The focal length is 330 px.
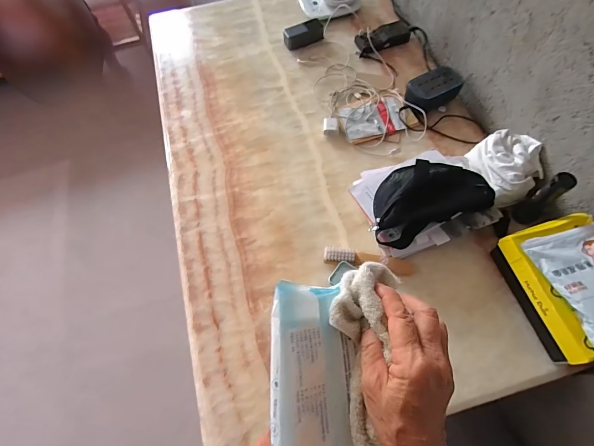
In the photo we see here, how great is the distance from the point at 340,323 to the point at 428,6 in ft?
3.73

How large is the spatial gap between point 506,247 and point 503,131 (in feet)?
0.98

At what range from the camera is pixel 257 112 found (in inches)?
38.94

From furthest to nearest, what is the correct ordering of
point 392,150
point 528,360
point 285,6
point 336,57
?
point 285,6 > point 336,57 > point 392,150 > point 528,360

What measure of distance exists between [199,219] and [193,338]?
0.958 ft

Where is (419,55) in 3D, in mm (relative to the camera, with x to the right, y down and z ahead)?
(394, -538, 1053)

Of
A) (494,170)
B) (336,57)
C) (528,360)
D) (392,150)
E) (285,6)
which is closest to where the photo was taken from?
(528,360)

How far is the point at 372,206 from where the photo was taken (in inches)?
30.44

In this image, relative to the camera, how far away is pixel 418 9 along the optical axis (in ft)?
3.55

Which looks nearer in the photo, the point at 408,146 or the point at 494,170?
the point at 494,170

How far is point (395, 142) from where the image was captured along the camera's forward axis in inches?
35.81

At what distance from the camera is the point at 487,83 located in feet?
2.89

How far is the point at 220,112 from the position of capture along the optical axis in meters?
0.99

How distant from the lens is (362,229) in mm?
793

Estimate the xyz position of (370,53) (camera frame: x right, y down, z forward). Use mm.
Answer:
(235, -542, 1050)

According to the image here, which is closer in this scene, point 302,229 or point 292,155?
point 302,229

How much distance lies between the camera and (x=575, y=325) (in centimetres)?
58.5

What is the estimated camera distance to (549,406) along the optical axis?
78.6cm

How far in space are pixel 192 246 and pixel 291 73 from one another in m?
0.63

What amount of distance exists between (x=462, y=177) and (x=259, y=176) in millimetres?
498

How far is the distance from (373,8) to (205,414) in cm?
133.0

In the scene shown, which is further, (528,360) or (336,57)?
(336,57)

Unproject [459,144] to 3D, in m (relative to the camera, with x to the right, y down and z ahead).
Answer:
(0.440, -0.213, 0.890)
